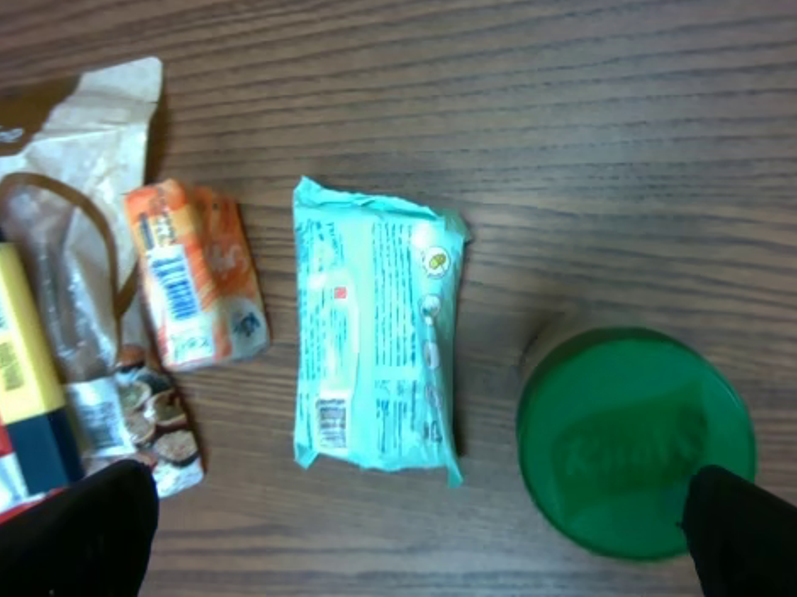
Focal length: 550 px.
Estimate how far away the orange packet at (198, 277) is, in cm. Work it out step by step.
Real span: about 7.4 cm
Endpoints: (177, 181), (217, 362)
Span in the image = sqrt((217 - 177)^2 + (362 - 181)^2) = 185 px
Distance = focal length * real span / span in the image = 550 * 7.4 / 185 = 22.0 cm
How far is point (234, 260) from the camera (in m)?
0.25
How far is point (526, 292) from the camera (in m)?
0.24
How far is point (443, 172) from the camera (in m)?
0.24
